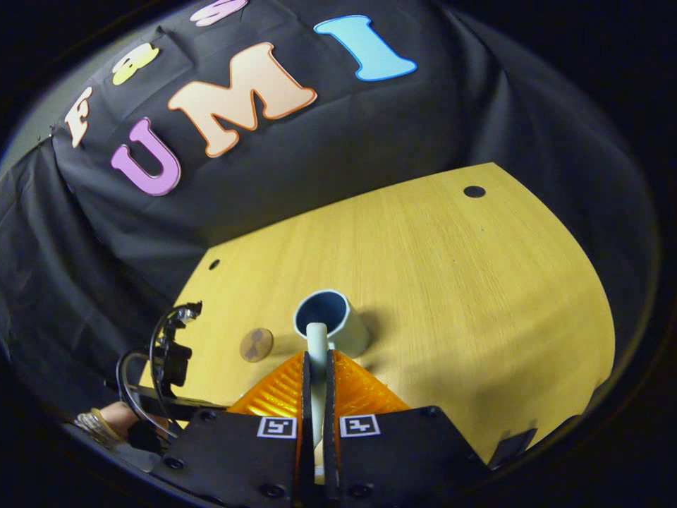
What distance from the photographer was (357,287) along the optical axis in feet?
1.301

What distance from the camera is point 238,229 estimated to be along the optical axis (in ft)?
2.471

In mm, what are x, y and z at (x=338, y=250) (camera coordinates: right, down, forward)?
(0, -8, 496)

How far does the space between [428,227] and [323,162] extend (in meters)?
0.354

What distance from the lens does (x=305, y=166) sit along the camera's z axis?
594 millimetres

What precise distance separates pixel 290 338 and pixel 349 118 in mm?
598

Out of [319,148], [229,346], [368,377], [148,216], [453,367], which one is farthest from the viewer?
[148,216]

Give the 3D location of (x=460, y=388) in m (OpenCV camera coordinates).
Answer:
(0.156, 0.183, 0.199)

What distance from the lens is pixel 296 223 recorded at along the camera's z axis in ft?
2.222

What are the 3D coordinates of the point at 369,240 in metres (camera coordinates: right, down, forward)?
(0.067, -0.031, 0.477)

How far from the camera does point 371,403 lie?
0.077 metres

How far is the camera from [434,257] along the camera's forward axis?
373 mm

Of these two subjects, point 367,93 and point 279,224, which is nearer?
point 367,93

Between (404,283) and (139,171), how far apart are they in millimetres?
866

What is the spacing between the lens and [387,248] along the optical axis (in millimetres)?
439

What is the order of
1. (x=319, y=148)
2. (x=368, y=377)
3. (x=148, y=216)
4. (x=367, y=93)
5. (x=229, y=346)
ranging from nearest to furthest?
(x=368, y=377) → (x=229, y=346) → (x=367, y=93) → (x=319, y=148) → (x=148, y=216)

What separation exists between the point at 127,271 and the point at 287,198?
90.2 centimetres

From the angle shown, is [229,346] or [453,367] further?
[229,346]

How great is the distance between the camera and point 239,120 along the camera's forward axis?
0.480m

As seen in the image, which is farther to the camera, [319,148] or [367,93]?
[319,148]

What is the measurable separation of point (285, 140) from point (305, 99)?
147 millimetres

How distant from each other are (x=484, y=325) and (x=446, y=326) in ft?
0.192

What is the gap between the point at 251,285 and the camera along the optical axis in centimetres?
52.8
